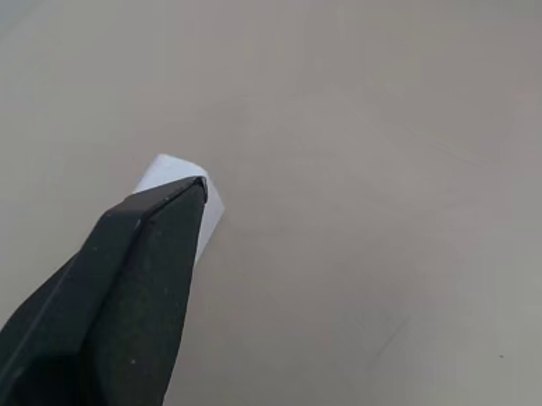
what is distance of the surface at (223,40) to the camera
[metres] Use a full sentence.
The distance from the camera to the surface at (223,40) is 0.282 metres.
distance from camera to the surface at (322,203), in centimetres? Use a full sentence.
The range from the camera to the surface at (322,203) is 22.7 centimetres.
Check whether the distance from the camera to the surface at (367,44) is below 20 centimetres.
no
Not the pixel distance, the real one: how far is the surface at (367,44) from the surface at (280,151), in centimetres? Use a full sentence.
The straight-line distance between the surface at (367,44) and the surface at (280,151) is 7.3 centimetres.
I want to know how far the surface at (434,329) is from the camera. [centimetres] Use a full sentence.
The estimated depth of the surface at (434,329) from the camera is 19.5 centimetres.
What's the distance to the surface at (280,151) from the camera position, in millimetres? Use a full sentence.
In camera coordinates, the surface at (280,151) has a depth of 242 millimetres.
